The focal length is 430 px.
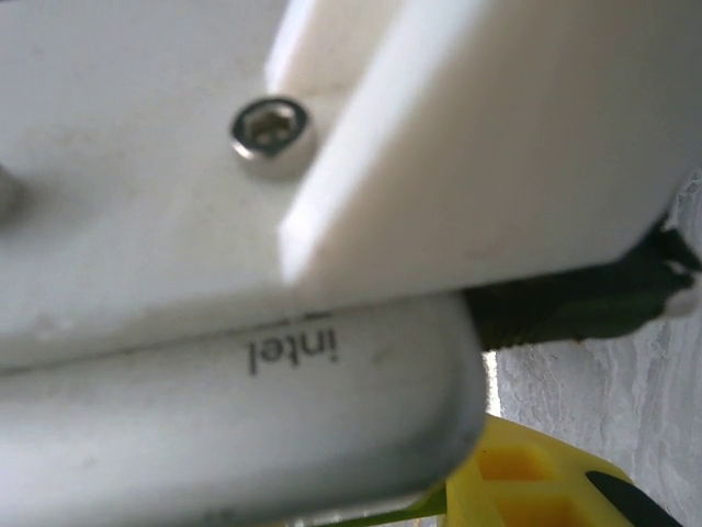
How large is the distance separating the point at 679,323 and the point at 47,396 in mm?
198

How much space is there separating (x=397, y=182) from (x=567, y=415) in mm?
199

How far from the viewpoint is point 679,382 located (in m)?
0.160

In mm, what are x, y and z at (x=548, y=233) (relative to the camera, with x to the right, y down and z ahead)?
(11, -2, 25)

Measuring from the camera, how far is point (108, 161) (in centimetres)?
2.9

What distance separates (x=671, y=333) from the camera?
0.163 m

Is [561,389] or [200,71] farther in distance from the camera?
[561,389]

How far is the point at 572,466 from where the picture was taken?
0.211ft

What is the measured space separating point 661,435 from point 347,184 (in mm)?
195

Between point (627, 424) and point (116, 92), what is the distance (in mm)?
203

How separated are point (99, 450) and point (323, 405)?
13 millimetres

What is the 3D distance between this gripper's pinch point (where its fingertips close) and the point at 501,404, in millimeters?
135

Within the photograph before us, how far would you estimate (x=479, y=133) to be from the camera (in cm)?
2.2

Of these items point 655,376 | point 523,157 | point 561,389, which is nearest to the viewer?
point 523,157

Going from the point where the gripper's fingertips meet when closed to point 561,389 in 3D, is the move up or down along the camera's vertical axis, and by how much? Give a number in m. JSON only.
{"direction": "down", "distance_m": 0.020}

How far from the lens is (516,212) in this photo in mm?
23

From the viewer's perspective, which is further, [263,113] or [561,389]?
[561,389]

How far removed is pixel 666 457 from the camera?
0.160 meters

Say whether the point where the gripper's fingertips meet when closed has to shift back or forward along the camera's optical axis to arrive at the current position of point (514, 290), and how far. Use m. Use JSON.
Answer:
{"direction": "back", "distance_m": 0.064}

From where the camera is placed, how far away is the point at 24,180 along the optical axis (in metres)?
0.029

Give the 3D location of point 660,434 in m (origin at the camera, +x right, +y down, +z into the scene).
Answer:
(0.118, 0.065, 0.162)

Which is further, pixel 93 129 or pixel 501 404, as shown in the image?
pixel 501 404

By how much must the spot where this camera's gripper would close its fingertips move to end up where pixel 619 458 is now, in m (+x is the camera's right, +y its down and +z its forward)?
(0.106, 0.043, 0.077)

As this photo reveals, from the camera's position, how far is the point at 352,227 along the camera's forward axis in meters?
0.023

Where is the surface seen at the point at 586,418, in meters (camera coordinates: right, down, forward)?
(0.099, 0.066, 0.180)

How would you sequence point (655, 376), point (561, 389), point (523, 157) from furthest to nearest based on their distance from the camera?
point (561, 389), point (655, 376), point (523, 157)
